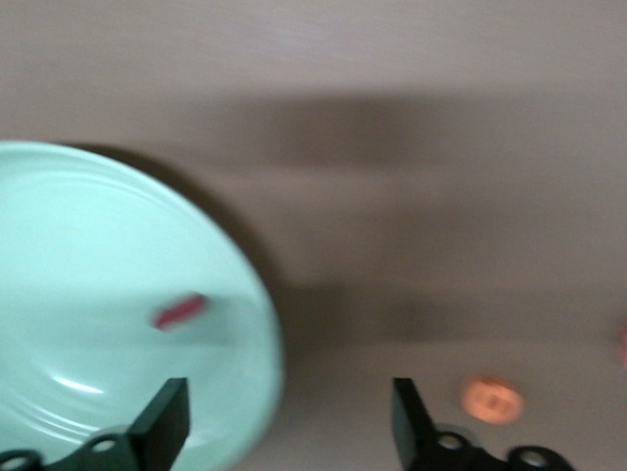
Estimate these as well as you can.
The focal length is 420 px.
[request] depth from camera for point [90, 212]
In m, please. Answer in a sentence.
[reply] The distance between the lens and point [90, 212] is 0.192 metres.
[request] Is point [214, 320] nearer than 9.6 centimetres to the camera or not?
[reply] No.
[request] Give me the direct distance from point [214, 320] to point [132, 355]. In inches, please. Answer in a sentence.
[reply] The real-world distance between point [214, 320] and point [132, 355] is approximately 2.2 inches.
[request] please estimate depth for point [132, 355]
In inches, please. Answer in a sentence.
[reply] Looking through the camera, point [132, 355] is about 8.8 inches away.
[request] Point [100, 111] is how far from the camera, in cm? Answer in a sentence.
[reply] Looking through the camera, point [100, 111] is about 18.2 centimetres away.
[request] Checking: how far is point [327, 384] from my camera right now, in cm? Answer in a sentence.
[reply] Along the camera's viewing axis, point [327, 384] is 23.2 centimetres out.
